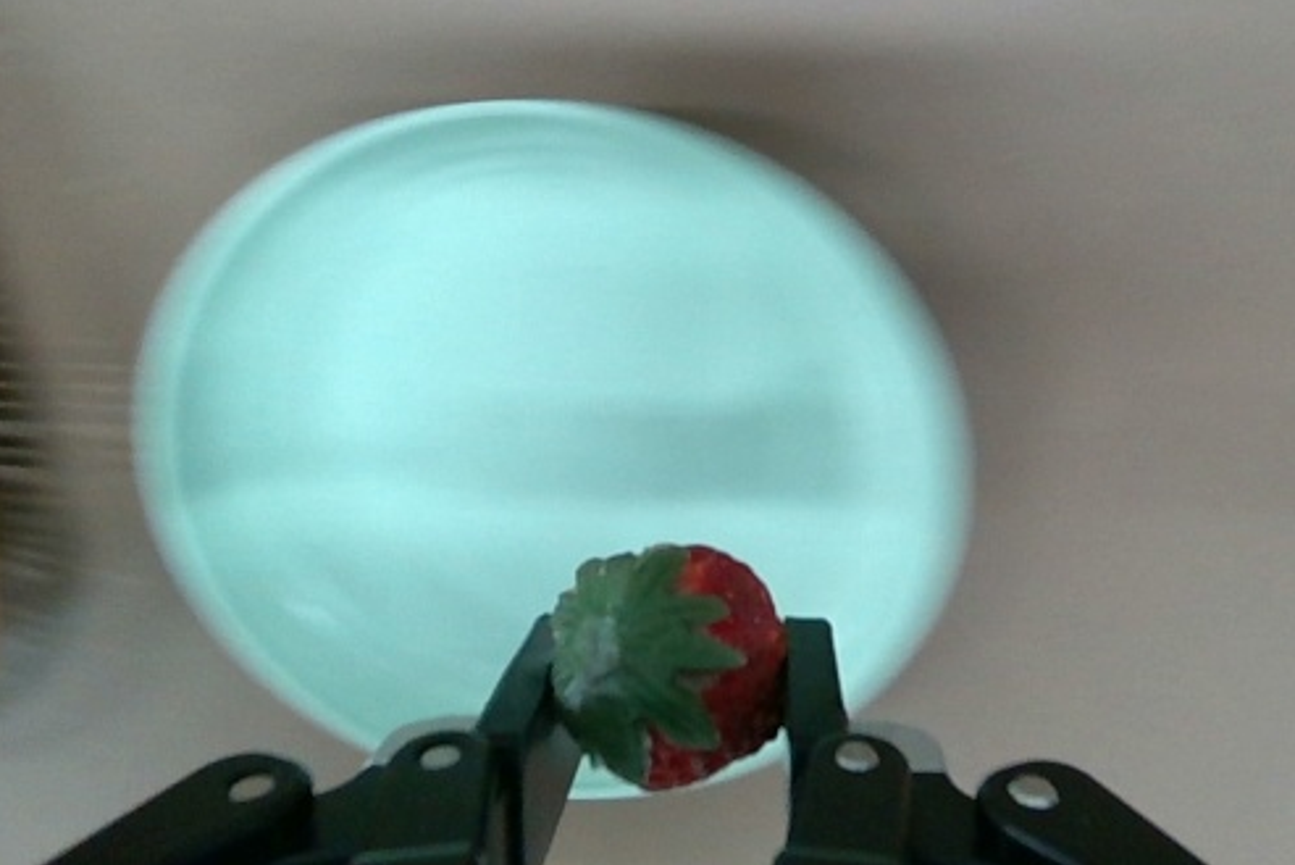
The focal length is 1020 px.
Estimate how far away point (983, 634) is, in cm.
29.4
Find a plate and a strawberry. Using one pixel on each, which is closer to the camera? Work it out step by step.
Plate: pixel (497, 343), depth ≈ 26.0 cm
Strawberry: pixel (665, 632), depth ≈ 13.3 cm
Compare the depths: 13.3 < 26.0
Closer to the camera: strawberry
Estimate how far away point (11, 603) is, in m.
0.299
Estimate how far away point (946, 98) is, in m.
0.238
